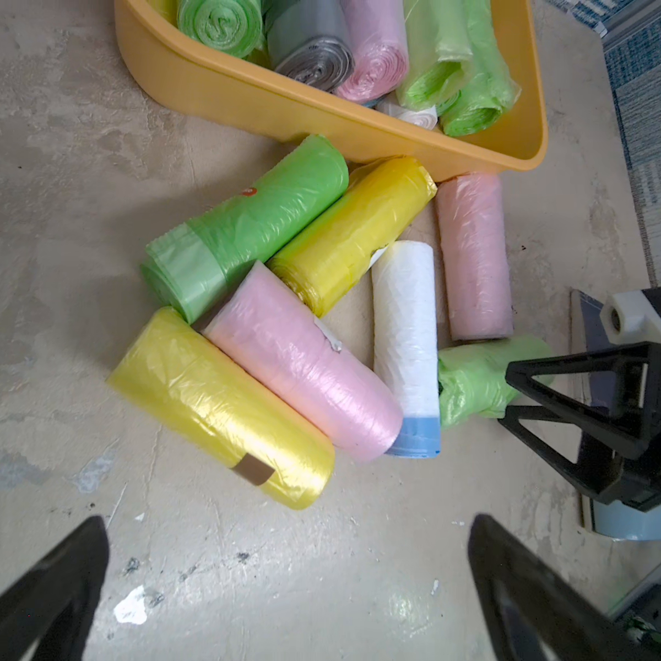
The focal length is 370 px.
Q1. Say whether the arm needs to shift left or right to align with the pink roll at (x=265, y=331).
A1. left

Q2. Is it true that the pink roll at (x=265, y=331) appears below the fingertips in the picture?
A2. no

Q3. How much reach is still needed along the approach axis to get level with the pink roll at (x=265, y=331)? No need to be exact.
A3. approx. 11 cm

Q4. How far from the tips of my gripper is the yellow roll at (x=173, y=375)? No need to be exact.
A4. approx. 10 cm

